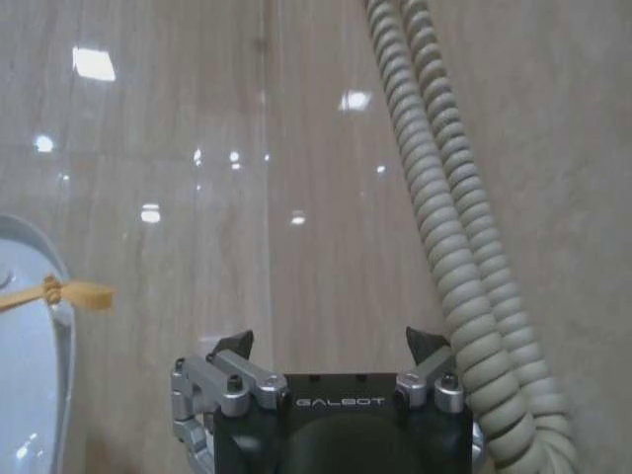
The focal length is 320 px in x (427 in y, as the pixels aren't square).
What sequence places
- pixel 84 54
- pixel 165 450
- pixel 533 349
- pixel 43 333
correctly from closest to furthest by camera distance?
pixel 533 349 < pixel 43 333 < pixel 165 450 < pixel 84 54

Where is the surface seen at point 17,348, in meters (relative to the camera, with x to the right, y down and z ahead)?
(-0.377, 0.097, 0.389)

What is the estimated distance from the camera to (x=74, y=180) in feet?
2.389

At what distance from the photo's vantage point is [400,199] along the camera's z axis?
240 mm

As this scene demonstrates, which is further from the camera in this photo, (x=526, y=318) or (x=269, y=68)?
(x=269, y=68)

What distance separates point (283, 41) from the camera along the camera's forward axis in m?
0.663

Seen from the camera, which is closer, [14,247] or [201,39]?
[14,247]

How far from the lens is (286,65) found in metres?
0.639

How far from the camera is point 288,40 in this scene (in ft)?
2.038

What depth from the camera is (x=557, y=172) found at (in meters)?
0.126

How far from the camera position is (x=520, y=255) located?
5.62 inches

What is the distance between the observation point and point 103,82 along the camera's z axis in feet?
2.610

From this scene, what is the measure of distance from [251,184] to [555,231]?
2.573ft

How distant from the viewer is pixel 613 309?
107mm

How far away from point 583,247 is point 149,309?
2.562 feet

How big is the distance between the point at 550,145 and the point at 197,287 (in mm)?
746

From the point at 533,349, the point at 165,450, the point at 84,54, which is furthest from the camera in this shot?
the point at 84,54

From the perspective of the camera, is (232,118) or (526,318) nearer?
(526,318)

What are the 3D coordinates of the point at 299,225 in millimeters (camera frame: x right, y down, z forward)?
(-35, -23, 521)

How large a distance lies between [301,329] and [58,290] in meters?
0.338

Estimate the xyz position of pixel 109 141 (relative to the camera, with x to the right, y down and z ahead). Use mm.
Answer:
(-519, -188, 769)

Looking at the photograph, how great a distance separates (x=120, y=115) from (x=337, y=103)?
2.247 ft

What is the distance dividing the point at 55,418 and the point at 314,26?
50.2 cm
